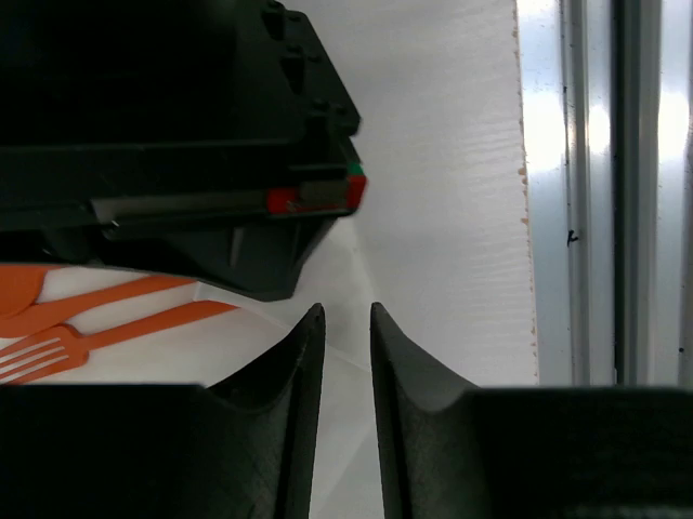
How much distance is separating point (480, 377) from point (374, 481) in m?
0.078

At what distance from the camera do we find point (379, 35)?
156 mm

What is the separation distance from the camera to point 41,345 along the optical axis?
7.99 inches

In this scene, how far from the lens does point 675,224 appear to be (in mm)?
157

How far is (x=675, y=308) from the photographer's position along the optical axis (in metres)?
0.164

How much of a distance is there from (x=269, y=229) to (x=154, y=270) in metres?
0.034

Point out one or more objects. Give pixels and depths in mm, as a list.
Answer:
- fork (43, 353): 204 mm

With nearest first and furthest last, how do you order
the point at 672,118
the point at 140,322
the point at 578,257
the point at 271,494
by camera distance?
the point at 271,494 < the point at 672,118 < the point at 578,257 < the point at 140,322

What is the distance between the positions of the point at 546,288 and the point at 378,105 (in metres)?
0.101

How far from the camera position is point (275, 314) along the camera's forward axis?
0.188 m

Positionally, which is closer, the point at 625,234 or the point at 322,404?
the point at 625,234

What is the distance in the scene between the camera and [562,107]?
0.158m

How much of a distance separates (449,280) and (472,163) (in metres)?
0.048

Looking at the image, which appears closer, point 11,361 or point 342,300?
point 342,300

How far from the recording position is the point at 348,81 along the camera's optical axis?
161 millimetres

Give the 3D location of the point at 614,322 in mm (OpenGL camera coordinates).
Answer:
(112, -29, -178)

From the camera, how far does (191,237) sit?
4.65 inches

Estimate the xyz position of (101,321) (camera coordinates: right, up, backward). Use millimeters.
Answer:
(-122, -33, -203)
